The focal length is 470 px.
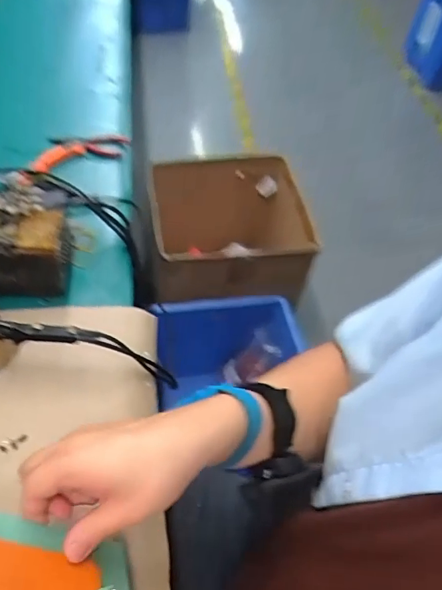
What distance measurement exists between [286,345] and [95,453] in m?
1.000

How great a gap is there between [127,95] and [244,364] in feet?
2.232

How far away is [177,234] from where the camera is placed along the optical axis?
1558 mm

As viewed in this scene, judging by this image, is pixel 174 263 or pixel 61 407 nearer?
pixel 61 407

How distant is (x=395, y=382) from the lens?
32.3 cm

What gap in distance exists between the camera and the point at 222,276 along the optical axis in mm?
1288

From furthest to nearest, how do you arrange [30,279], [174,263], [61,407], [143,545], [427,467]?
[174,263]
[30,279]
[61,407]
[143,545]
[427,467]

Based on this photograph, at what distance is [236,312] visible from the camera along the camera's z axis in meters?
1.258

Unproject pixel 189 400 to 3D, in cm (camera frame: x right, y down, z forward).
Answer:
(-2.8, 9.1, 38.8)

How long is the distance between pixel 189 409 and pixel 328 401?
4.97 inches

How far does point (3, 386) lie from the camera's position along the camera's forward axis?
468 millimetres

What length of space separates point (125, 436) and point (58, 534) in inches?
3.71

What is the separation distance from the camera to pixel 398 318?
1.277ft

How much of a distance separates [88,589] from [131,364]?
27.3 centimetres

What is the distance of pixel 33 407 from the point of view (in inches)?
17.82

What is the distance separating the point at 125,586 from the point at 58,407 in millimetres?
217

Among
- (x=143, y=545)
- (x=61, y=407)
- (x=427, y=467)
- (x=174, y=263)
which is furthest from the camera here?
(x=174, y=263)

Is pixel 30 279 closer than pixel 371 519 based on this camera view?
No

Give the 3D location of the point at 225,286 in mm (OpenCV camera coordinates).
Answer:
(-2, -2, 1309)

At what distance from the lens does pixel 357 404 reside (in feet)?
1.141

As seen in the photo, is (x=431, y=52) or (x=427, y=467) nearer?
(x=427, y=467)

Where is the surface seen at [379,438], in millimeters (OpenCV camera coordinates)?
(99, 96, 311)

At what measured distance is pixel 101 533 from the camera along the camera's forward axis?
286 mm
